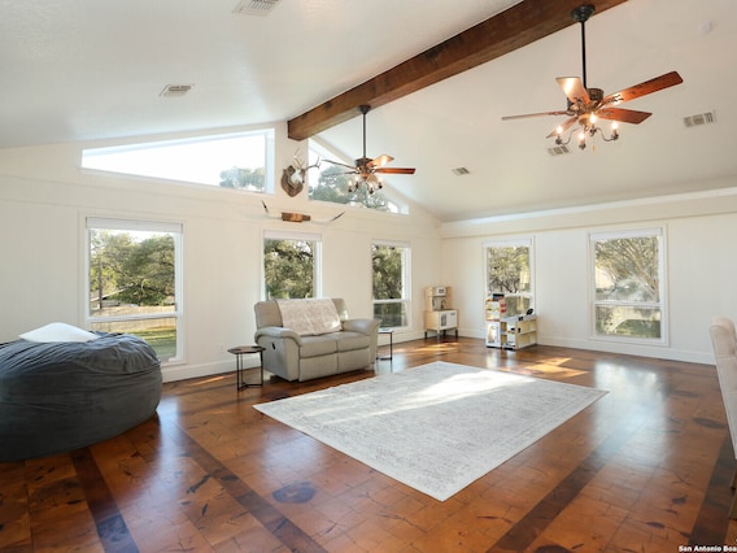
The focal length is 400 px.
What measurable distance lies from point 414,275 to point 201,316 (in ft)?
14.2

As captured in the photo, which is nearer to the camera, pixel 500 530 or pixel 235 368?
pixel 500 530

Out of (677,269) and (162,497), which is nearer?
(162,497)

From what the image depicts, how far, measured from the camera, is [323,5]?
275cm

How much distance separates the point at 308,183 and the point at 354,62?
2.68 m

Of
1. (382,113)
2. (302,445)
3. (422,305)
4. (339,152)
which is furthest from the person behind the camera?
(422,305)

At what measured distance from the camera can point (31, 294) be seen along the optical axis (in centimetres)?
419

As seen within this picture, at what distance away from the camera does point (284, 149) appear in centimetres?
618

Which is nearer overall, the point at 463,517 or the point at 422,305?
the point at 463,517

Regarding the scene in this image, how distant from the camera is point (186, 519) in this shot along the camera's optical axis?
2166 millimetres

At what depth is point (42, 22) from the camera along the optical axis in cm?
210

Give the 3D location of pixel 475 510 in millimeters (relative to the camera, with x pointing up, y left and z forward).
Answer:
(-1294, -592, 2205)

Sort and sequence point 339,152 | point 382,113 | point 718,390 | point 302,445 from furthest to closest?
1. point 339,152
2. point 382,113
3. point 718,390
4. point 302,445

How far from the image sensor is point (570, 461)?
277 cm

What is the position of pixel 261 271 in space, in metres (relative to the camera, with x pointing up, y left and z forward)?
(0.07, 1.56, 5.90)

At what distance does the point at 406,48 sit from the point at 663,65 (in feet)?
8.04

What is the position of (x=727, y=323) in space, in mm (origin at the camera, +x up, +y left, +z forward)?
(-294, -2224, 2443)

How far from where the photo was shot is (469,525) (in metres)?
2.08

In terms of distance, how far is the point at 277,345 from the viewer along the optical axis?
4.94 metres

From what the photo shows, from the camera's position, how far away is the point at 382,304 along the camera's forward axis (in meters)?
7.69

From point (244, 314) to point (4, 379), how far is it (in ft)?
9.75

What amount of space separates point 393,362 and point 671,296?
4310 millimetres

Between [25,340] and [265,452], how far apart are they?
7.75 feet
